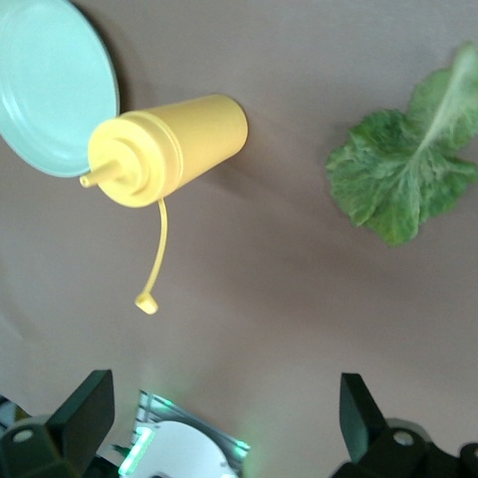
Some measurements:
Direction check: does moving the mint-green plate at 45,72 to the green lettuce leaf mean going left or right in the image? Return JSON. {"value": "right"}
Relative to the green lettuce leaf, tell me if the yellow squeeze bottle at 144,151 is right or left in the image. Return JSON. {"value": "left"}
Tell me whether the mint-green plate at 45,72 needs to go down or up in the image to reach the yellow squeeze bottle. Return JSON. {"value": "down"}
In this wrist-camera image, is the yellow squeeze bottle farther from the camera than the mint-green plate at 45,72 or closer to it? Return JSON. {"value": "closer"}
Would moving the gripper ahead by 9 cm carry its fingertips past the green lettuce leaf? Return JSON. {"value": false}
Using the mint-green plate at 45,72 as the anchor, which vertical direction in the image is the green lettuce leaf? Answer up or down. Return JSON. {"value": "down"}
